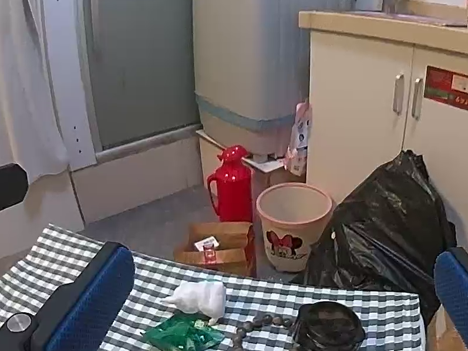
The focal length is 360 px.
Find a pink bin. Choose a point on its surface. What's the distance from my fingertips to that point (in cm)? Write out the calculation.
Where the fingertips would meet: pixel (288, 242), depth ~ 12.9 cm
Pink bin: pixel (293, 226), depth ~ 103.4 cm
Ahead = object depth - fingertip depth = 103.4 - 12.9 = 90.5 cm
Right of the fingertips ~ 2.2 cm
Down from the fingertips ~ 20.9 cm
Total distance = sqrt(ahead**2 + right**2 + down**2) = sqrt(90.5**2 + 2.2**2 + 20.9**2) = 92.9 cm
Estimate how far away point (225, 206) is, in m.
1.194
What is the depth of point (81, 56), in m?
1.144
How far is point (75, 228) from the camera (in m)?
1.276
